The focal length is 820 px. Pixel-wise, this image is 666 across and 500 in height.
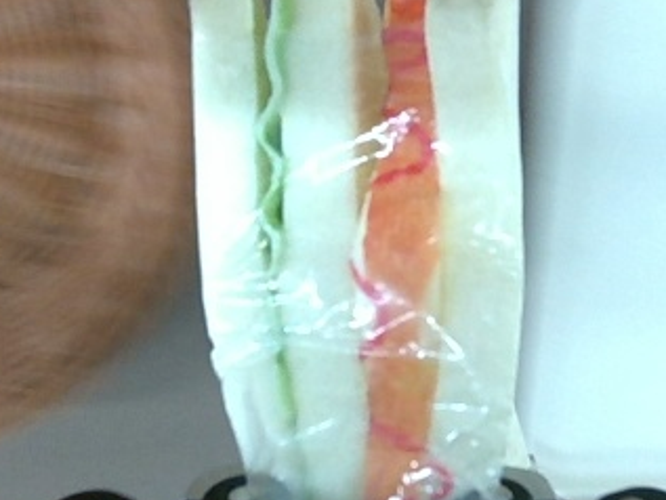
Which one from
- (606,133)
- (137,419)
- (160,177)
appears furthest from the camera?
(137,419)

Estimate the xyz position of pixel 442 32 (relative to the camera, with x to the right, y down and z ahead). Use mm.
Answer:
(15, -30, 109)

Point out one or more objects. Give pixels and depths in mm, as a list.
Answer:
- sandwich (366, 347): 109 mm

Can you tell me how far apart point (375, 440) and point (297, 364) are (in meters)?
0.014

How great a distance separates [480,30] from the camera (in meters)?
0.109

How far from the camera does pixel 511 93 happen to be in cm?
10.9

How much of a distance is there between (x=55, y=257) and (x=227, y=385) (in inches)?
9.59

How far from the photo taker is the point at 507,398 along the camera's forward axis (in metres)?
0.109

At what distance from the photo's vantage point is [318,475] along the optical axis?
108 millimetres

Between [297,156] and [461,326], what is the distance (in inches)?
1.23

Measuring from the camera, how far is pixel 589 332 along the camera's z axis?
361 mm

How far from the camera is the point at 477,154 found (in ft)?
0.350

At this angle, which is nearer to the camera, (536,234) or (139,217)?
(139,217)

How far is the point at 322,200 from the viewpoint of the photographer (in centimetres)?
10.9

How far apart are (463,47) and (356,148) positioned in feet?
0.067

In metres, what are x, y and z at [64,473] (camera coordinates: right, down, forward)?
(-0.122, 0.102, 0.409)

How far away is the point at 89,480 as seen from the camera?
0.409 m

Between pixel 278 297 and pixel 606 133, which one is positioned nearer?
pixel 278 297
